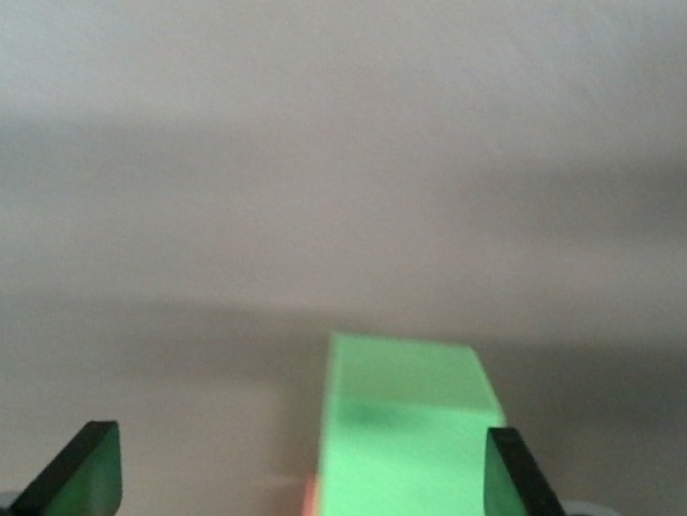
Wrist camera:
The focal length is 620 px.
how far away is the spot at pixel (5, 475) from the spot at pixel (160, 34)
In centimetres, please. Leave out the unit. 21.2
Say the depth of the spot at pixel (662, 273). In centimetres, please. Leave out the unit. 26.2
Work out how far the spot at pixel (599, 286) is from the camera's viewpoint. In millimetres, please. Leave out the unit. 264
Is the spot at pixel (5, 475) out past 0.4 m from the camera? no
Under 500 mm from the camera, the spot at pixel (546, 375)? yes
